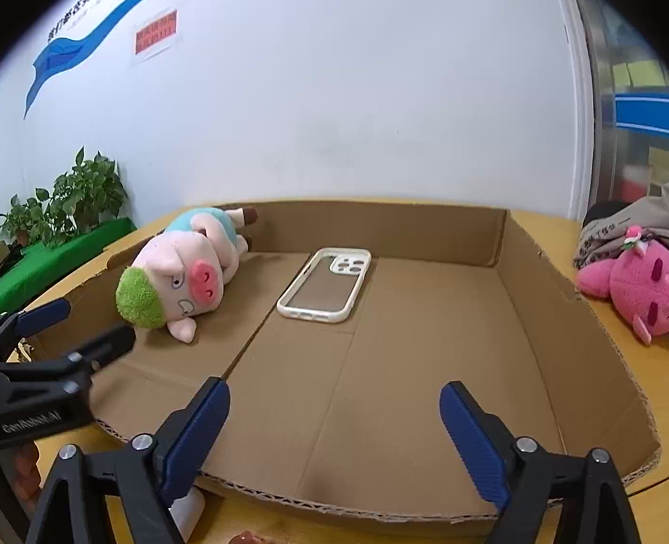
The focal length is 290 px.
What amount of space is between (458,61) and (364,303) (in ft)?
2.430

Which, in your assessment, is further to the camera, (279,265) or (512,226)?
(279,265)

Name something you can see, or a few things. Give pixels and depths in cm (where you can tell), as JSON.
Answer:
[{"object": "white phone case", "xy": [325, 283], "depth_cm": 33.7}, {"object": "grey bag", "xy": [638, 221]}, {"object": "pink plush", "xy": [642, 289]}, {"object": "shallow cardboard box", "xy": [546, 313], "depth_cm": 19.9}]

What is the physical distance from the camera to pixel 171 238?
255mm

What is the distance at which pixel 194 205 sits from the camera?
3.119 ft

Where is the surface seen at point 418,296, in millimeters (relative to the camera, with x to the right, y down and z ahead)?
(90, 25, 305)

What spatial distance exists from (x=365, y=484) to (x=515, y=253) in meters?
0.285

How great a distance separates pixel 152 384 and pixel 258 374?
0.097 m

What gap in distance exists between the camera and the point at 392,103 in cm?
69.5

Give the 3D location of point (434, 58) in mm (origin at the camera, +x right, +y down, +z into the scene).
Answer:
(265, -585, 606)

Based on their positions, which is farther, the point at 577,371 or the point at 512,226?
the point at 512,226

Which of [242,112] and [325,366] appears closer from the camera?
[325,366]

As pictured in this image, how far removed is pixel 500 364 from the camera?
0.205 metres

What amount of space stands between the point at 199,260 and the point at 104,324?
14.3 centimetres

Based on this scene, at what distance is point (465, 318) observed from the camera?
0.265 m

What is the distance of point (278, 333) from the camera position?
26.0 centimetres

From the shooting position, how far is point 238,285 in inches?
13.61

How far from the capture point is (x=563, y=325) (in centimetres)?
16.7
